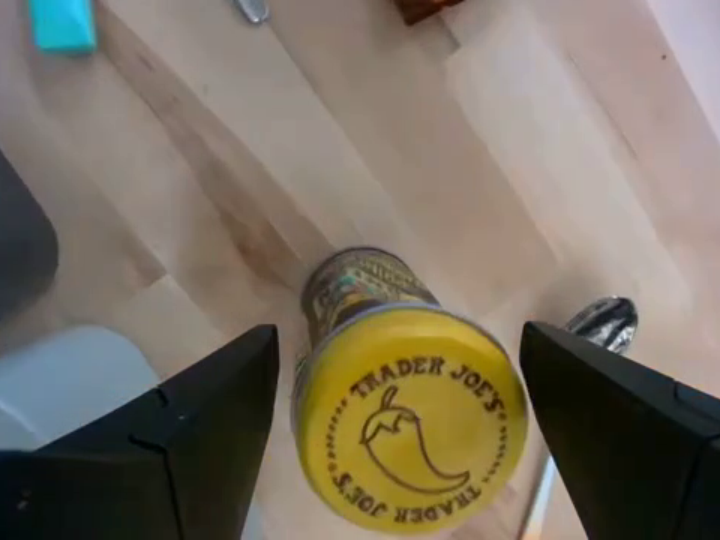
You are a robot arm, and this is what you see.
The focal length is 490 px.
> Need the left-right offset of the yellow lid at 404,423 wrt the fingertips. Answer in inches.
Left: 0.1 inches.
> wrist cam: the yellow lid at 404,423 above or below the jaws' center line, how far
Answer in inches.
Down: 0.2 inches.
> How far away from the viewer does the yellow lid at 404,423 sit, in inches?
3.7 inches.
